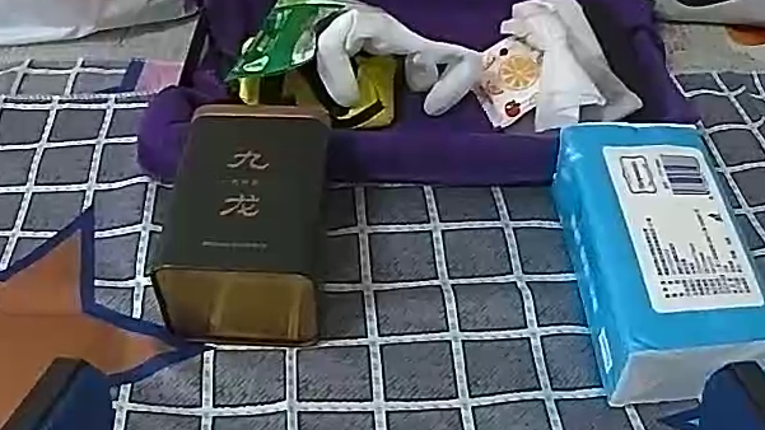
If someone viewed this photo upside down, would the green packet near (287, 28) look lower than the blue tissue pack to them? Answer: Yes.
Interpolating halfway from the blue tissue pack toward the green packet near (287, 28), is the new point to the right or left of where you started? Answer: Left.
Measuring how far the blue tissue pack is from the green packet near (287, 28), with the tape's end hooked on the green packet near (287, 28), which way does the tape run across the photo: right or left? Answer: Right.
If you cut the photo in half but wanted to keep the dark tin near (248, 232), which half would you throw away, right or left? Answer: Right.
